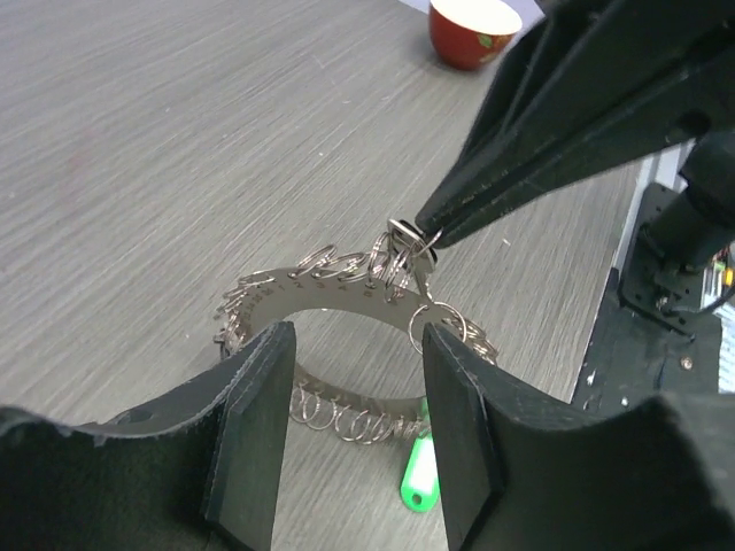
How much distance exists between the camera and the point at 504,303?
0.37 meters

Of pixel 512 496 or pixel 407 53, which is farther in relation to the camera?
pixel 407 53

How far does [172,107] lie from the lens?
432mm

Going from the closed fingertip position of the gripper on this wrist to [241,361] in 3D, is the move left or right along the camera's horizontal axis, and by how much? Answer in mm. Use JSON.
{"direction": "left", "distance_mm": 27}

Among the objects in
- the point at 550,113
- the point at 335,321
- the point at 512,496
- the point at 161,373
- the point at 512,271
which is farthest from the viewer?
the point at 512,271

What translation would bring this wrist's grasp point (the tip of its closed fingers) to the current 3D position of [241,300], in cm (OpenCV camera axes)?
(-5.6, -0.8, 6.3)

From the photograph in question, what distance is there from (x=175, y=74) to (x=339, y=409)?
389mm

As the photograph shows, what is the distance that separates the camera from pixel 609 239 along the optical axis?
0.44 m

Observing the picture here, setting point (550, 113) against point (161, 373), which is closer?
point (550, 113)

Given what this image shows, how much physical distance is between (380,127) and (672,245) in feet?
1.00

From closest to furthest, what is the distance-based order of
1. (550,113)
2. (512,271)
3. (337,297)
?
(550,113) < (337,297) < (512,271)

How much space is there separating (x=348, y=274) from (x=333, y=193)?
24.2 cm

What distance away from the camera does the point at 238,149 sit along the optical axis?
0.41 meters

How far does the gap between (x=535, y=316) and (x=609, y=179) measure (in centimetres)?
23.8

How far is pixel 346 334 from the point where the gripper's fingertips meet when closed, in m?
0.18

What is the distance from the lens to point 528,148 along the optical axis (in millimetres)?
129

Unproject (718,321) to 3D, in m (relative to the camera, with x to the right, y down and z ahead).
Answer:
(0.314, 0.040, 0.400)

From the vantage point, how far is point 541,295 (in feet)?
1.25

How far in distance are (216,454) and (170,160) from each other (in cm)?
37.5

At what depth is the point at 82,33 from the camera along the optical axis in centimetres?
47.2

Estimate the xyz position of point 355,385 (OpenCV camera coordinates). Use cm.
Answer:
(-0.9, 7.2, 30.3)

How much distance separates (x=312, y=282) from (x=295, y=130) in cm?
30.4

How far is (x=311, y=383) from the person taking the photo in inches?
11.13

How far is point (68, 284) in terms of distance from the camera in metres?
0.31

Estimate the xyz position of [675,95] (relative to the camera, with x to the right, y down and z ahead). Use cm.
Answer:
(7.4, -4.4, 10.7)

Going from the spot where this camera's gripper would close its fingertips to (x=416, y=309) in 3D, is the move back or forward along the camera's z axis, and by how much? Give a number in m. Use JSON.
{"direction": "forward", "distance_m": 0.026}

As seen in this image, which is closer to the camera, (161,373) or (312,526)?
(312,526)
